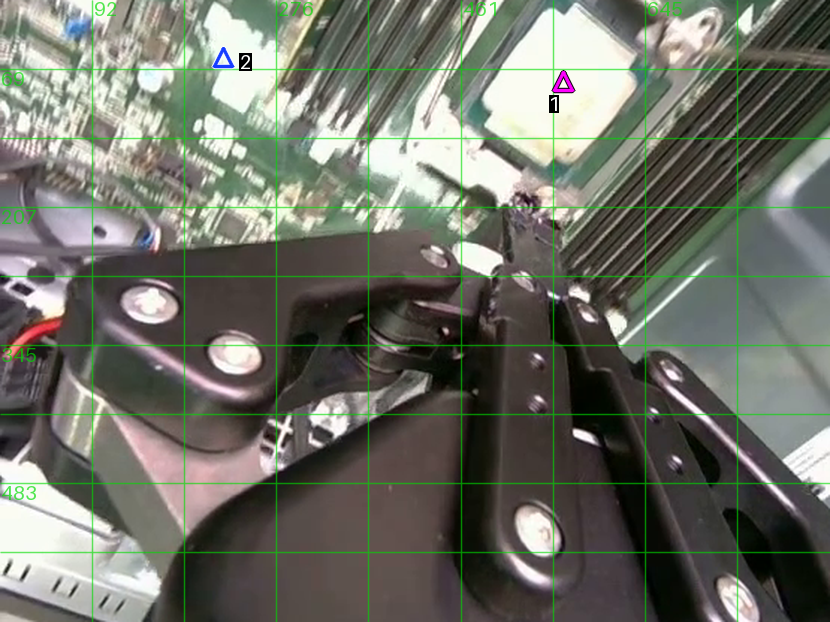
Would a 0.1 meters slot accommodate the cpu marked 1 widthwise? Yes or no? yes
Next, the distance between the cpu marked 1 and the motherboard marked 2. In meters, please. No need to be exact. ~0.12 meters
